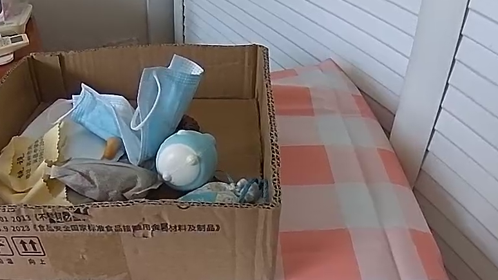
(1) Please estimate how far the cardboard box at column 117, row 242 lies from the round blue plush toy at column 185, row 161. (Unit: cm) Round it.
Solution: 9 cm
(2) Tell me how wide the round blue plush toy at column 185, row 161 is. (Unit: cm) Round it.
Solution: 5 cm
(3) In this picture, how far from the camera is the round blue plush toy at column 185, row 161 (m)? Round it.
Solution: 0.35 m
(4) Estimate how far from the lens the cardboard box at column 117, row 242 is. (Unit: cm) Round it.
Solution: 30 cm
